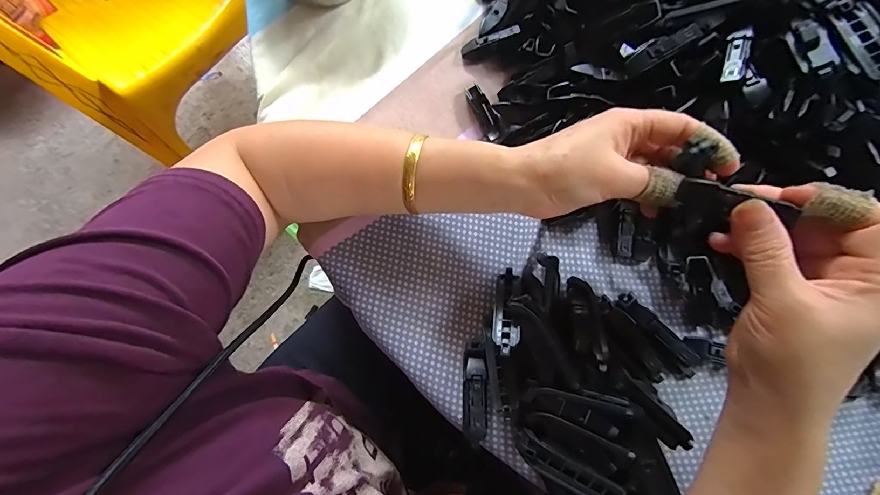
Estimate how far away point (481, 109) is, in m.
0.33
